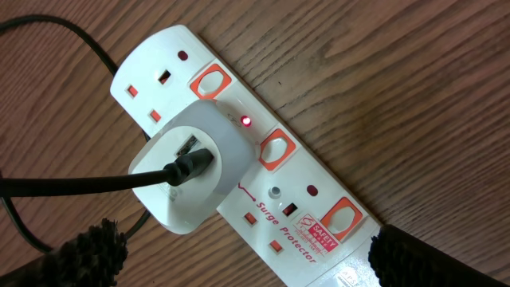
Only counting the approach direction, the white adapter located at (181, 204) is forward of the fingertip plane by 2.9 cm.
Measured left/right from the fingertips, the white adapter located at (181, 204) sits 3.4 cm to the left.
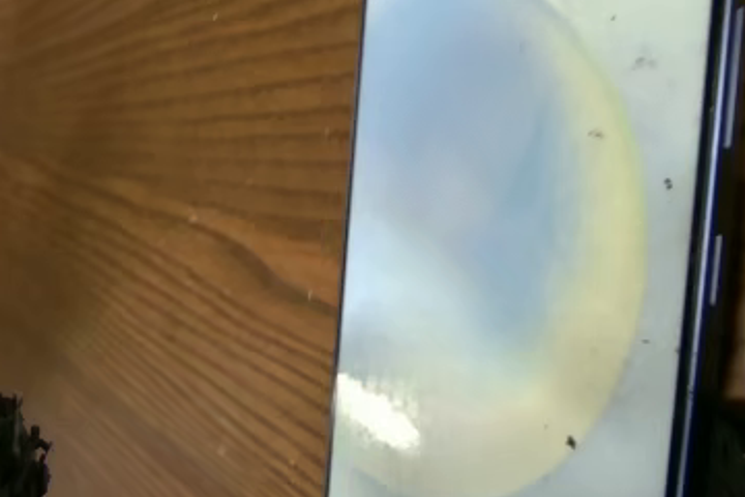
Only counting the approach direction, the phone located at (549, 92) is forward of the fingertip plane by 3.6 cm.
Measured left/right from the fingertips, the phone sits 2.8 cm to the right.
